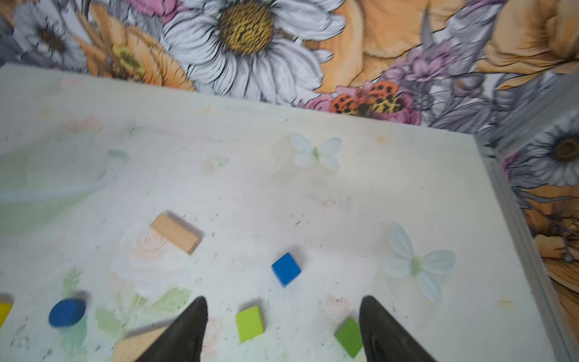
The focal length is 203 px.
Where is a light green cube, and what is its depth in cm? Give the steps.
Position in the image: (249, 323)
Edge pixels: (237, 326), (262, 321)
Size in the image = √((262 - 237)² + (326 - 321)²) = 25 px
True size ≈ 3.2 cm
Depth = focal length · true size / size in the image = 203 · 3.2 / 25 = 26.0 cm
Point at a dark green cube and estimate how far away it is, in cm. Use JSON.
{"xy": [349, 337], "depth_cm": 25.1}
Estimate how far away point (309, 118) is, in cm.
44.2
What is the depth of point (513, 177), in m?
0.432
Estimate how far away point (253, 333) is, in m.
0.248
